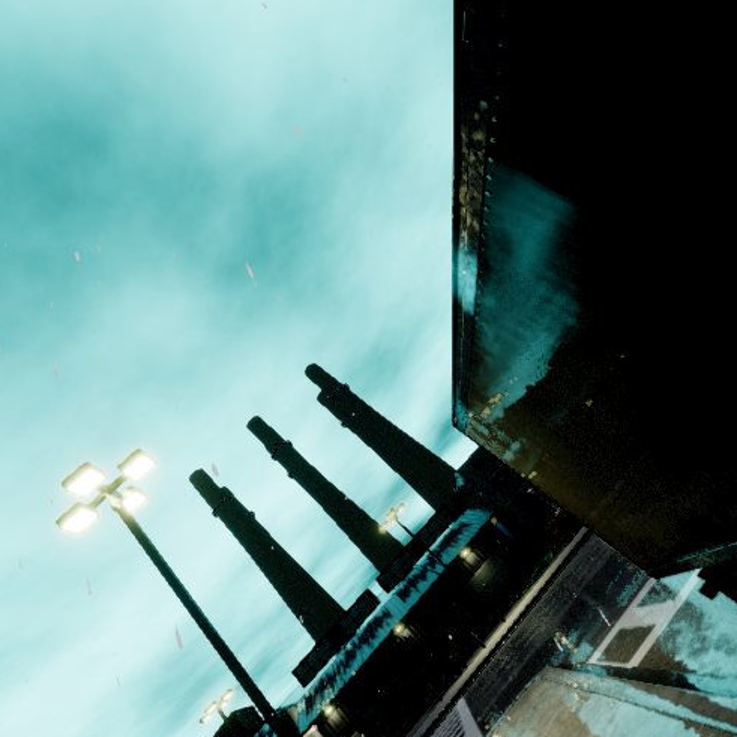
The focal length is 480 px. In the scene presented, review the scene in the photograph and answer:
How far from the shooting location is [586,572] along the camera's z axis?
19.3 m

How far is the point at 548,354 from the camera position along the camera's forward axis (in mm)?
3788

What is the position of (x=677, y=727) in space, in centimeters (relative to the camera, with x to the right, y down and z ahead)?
(310, 362, 481)

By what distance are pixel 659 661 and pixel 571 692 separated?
212cm

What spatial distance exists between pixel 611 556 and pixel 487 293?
1692 centimetres

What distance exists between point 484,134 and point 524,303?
126cm

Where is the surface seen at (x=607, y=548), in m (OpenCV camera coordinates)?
(9.38, 7.15, 19.16)

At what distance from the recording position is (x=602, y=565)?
1728cm

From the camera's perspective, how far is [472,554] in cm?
4639

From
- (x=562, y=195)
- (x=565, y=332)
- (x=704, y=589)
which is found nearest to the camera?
(x=562, y=195)

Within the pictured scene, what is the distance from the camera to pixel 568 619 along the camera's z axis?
606 inches

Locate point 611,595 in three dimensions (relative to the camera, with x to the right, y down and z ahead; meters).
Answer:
(6.41, 6.02, 12.77)

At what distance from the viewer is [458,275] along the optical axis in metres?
3.97

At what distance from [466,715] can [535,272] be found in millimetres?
21492

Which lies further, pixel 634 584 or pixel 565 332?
pixel 634 584

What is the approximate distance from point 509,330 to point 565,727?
7.22 metres

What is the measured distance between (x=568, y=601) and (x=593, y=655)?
8616mm

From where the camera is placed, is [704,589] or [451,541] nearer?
[704,589]

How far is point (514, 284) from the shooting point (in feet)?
11.4

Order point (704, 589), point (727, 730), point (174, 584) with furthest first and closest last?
1. point (174, 584)
2. point (704, 589)
3. point (727, 730)

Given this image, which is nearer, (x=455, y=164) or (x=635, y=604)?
(x=455, y=164)

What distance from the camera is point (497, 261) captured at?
3.42 meters

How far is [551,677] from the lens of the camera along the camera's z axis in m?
10.3
